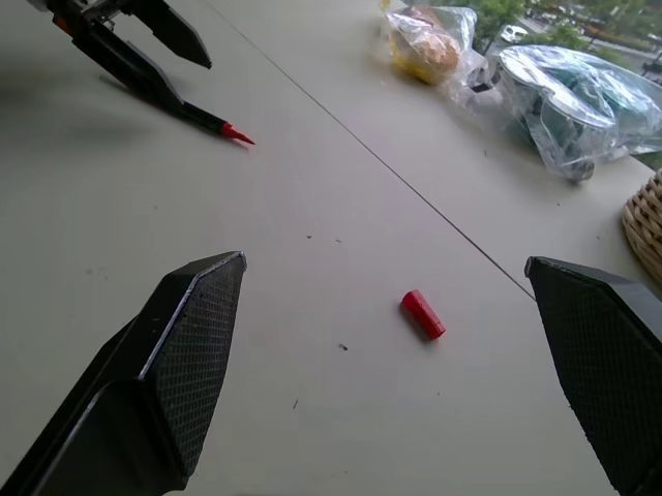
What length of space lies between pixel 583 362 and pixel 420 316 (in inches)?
6.87

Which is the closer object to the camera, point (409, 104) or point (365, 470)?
point (365, 470)

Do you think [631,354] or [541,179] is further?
[541,179]

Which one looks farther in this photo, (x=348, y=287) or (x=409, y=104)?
(x=409, y=104)

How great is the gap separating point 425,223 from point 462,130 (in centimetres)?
20.4

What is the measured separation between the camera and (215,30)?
476 millimetres

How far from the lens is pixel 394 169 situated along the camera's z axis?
1.226ft

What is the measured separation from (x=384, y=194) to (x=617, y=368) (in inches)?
11.16

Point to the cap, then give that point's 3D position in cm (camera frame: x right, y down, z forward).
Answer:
(421,315), at (5.9, 4.2, 25.1)

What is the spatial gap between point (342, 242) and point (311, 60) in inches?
11.98

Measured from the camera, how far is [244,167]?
31.3 cm

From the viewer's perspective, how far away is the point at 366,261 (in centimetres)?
28.0

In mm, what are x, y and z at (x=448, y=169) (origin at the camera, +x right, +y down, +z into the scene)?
(121, -77, 404)

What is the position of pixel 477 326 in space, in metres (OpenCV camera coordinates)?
(0.099, 0.051, 0.266)

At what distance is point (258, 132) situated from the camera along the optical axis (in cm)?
35.2

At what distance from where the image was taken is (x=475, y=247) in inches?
13.01

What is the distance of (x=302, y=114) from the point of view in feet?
1.30

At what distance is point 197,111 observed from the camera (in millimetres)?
323
